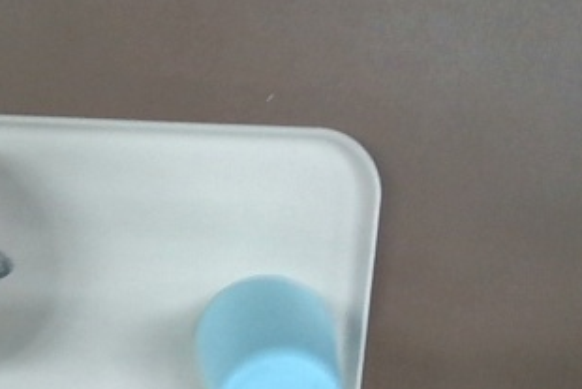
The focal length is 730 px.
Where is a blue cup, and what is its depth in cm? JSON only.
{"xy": [265, 331], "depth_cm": 33.3}
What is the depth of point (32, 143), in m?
0.361
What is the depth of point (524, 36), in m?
0.354
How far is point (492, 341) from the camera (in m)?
0.398
